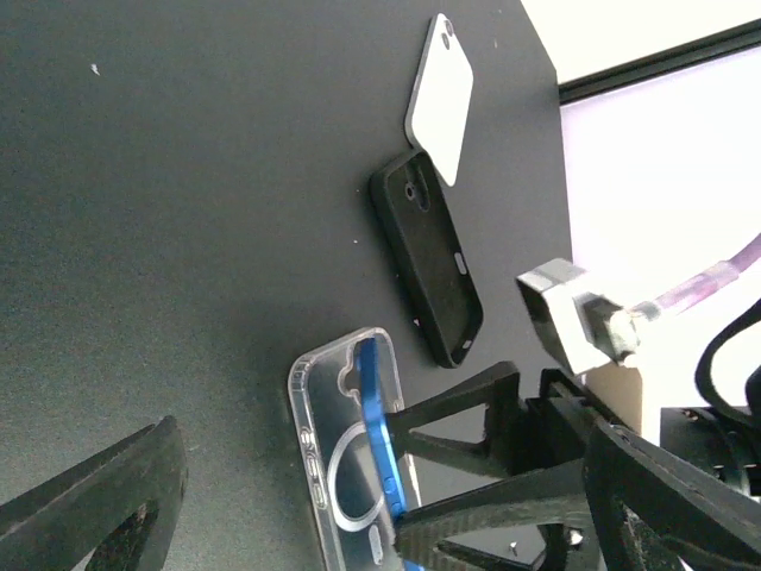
**How far in the gripper's pointing direction does the blue-edged phone lie beyond the fingertips? Roughly is fine. Reply in plain English.**
3 in forward.

**How far in the gripper's pointing direction does the case at (406, 190) lie beyond the fingertips? Roughly is fine. Reply in plain English.**
10 in forward.

**Is the target, the case at (406, 190), left or right of where the fingers are? Reply in plain English.**
Looks like right.

